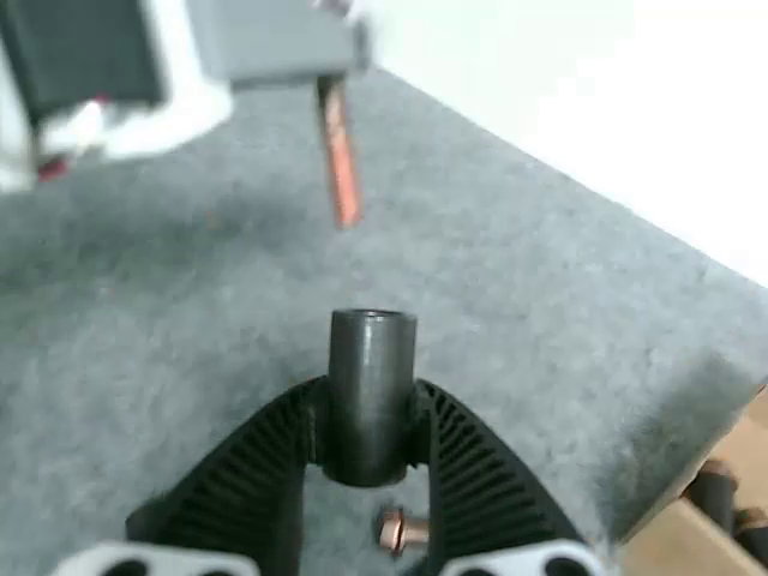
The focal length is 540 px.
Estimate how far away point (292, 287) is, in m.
0.30
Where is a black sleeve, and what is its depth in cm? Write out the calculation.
Location: (371, 388)
Edges: (329, 395), (414, 402)
Size in the image = √((414 - 329)² + (402 - 395)²) = 85 px
True size ≈ 1.9 cm
Depth = focal length × true size / size in the image = 540 × 1.9 / 85 = 12.1 cm
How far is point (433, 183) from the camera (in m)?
0.42
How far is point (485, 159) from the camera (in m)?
0.46
